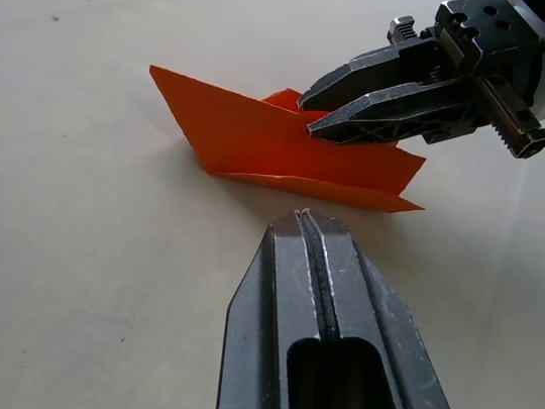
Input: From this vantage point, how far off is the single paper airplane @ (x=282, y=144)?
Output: That's 196 mm.
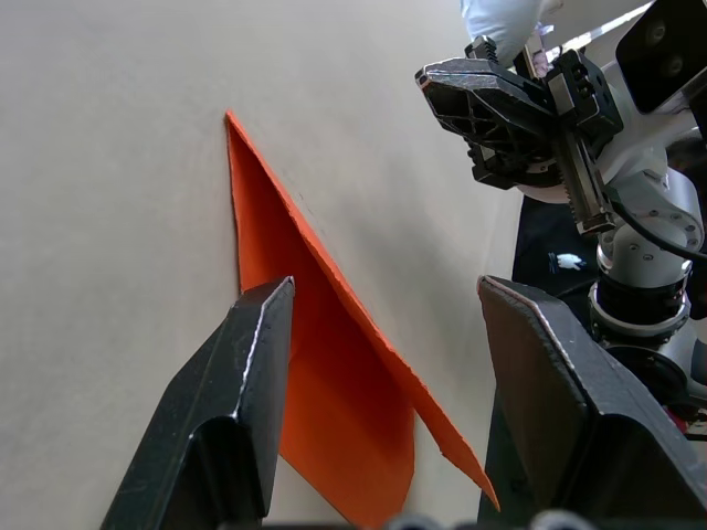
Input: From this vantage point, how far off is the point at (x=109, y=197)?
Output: That's 122 mm.
